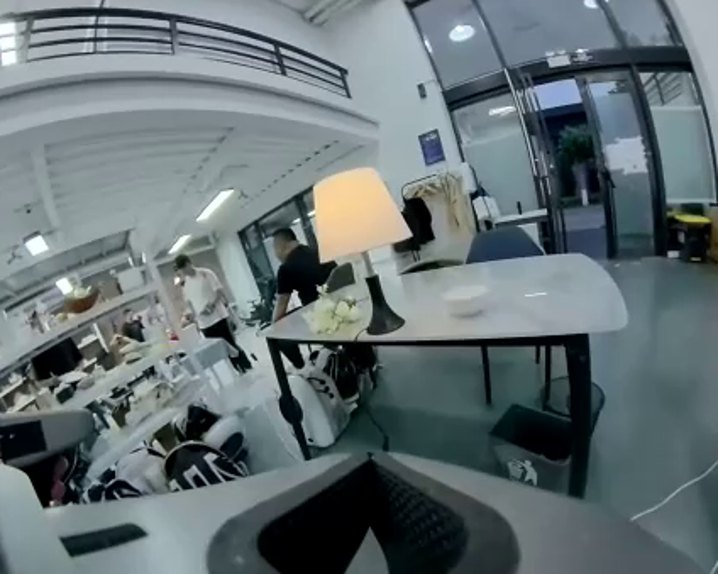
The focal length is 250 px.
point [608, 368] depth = 39.6 inches
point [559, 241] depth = 101.9 inches
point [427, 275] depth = 42.5 inches
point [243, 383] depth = 97.4 inches
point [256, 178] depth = 172.4 inches
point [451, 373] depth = 59.5 inches
